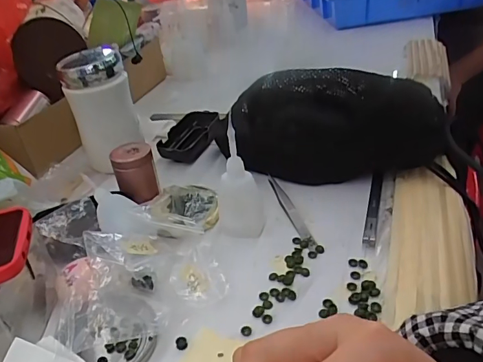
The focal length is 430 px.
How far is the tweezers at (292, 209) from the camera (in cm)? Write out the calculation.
Edge pixels: (269, 175), (314, 249)
Physical size parallel to the image plane ≈ 8.9 cm
Size in pixels = √((314 - 269)² + (249 - 175)²) = 87 px
Distance from the camera = focal length · physical size / size in pixels = 430 · 8.9 / 87 = 44.0 cm
